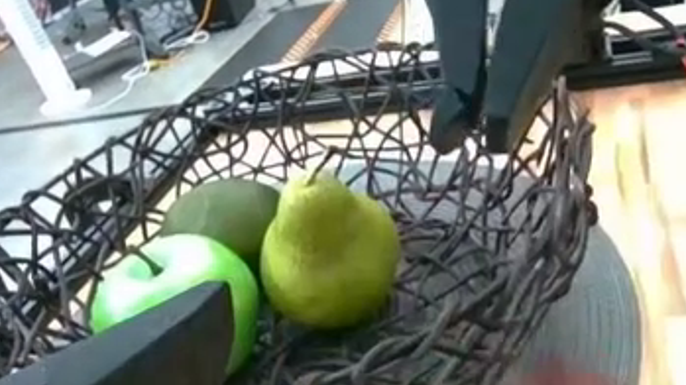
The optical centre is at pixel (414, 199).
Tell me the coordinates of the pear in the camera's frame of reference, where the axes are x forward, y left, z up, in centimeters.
[32.6, 4.2, -2.2]
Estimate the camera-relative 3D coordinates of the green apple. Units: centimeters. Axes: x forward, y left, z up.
[32.1, 11.9, -3.2]
